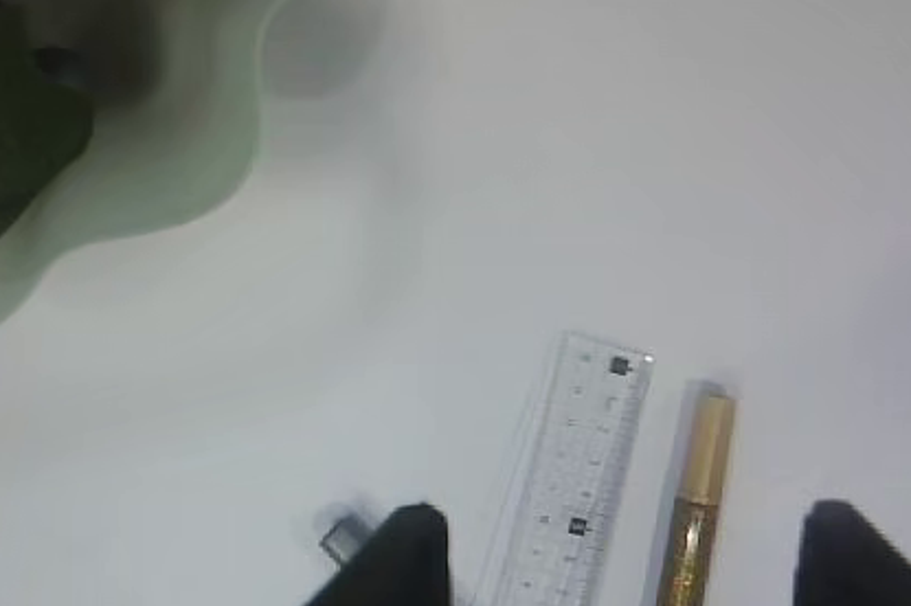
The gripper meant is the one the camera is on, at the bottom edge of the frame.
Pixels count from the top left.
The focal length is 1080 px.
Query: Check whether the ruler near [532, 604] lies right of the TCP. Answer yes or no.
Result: No
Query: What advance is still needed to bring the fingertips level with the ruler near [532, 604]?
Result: ~174 mm
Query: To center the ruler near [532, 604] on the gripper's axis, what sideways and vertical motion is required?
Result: 26 mm left; 136 mm down
